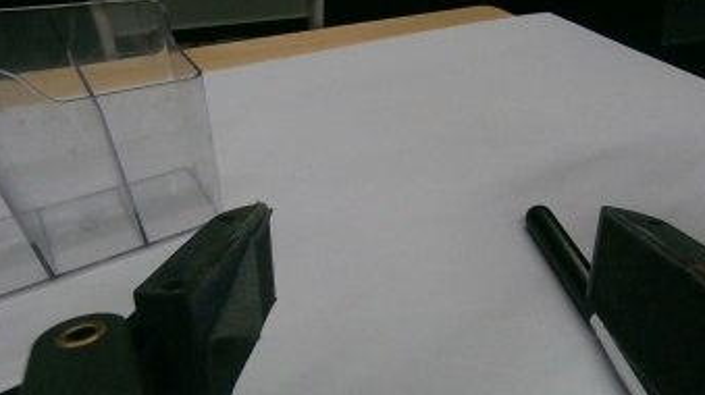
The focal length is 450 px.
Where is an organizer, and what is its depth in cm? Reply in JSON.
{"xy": [82, 175], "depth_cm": 18.7}
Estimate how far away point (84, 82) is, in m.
0.20
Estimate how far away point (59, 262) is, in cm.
20.4
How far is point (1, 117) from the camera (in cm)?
15.7
